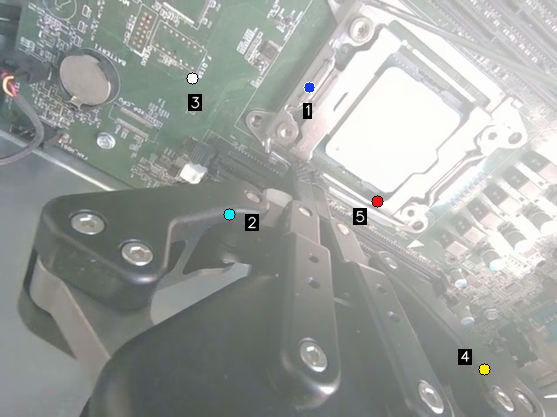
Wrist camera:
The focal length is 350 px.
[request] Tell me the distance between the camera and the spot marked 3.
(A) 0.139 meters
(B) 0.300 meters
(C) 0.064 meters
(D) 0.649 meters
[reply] A
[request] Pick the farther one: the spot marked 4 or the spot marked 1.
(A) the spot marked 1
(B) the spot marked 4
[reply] A
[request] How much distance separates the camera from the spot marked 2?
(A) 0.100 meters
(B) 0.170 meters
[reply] A
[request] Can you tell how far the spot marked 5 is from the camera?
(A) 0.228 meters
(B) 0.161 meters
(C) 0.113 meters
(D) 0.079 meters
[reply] B
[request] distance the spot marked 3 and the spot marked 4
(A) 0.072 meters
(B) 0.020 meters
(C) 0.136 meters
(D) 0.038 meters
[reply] C
